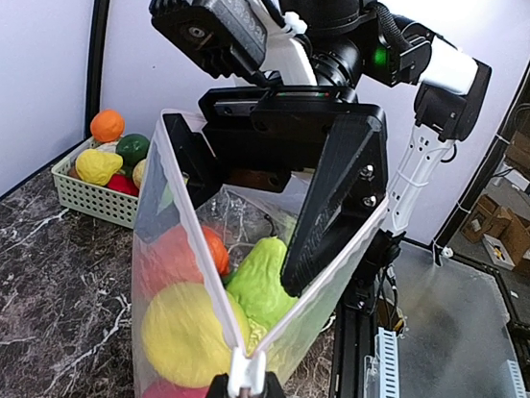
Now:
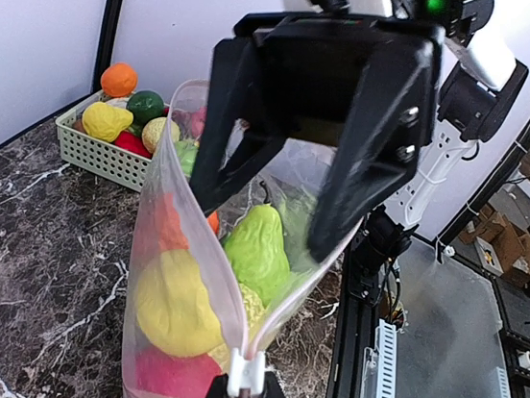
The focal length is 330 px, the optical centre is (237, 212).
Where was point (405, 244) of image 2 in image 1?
[395, 252]
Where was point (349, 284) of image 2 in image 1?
[345, 296]
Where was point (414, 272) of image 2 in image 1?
[412, 278]
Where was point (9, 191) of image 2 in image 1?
[14, 238]
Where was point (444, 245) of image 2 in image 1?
[440, 247]
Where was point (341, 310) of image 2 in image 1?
[338, 323]
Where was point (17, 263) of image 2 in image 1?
[26, 304]
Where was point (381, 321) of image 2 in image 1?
[380, 329]
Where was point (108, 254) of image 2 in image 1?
[110, 289]
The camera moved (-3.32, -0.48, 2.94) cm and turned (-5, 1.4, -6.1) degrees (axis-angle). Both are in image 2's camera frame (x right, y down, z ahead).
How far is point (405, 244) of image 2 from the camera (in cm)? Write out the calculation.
In image 1: (395, 252)
Lens distortion: too large to triangulate
Depth ≈ 52.7 cm
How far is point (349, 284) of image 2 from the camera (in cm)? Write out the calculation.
In image 1: (345, 296)
Lens distortion: too large to triangulate
Depth ≈ 56.9 cm
